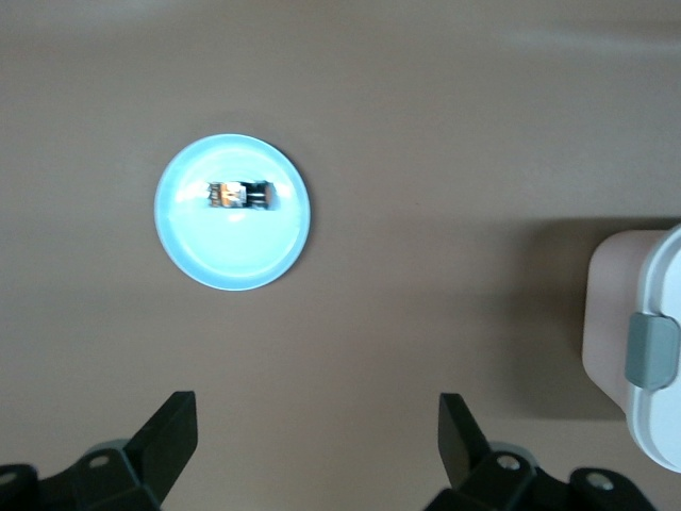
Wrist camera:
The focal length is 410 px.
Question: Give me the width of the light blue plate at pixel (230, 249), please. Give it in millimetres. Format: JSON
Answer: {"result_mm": 187}

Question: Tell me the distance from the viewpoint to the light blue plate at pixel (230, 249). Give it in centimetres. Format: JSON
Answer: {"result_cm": 50.8}

